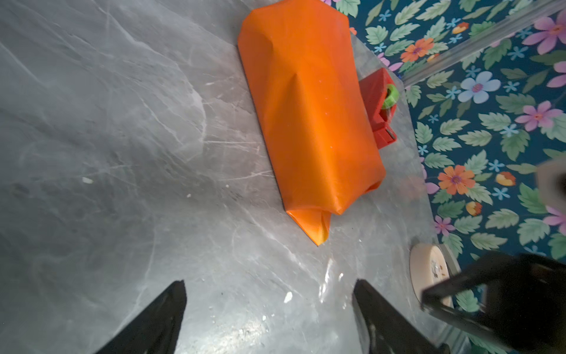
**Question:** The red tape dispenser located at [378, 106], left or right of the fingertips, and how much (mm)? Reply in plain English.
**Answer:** The side-to-side move that centers the gripper on the red tape dispenser located at [378, 106] is 202 mm to the right.

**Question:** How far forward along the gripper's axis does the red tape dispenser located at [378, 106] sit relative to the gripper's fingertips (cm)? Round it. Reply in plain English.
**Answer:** The forward offset of the red tape dispenser located at [378, 106] from the gripper's fingertips along the gripper's axis is 32 cm.

